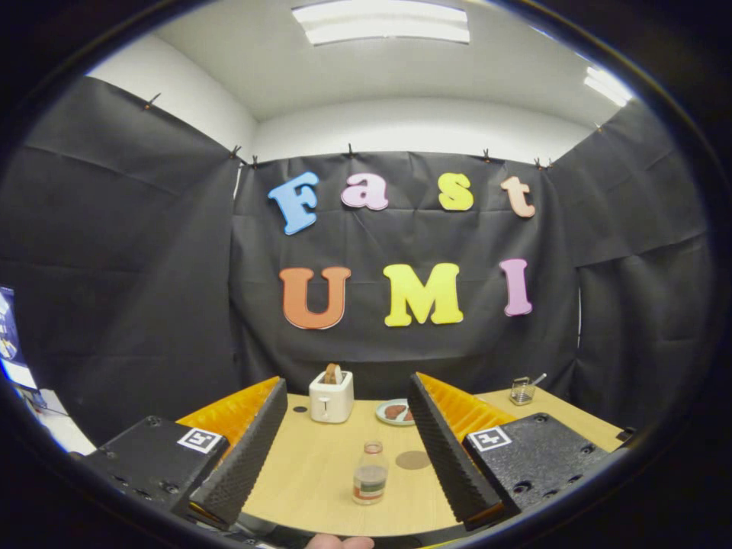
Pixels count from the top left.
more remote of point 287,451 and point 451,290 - point 451,290
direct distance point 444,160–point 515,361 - 1257 millimetres
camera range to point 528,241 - 1049 millimetres
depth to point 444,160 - 1192 millimetres
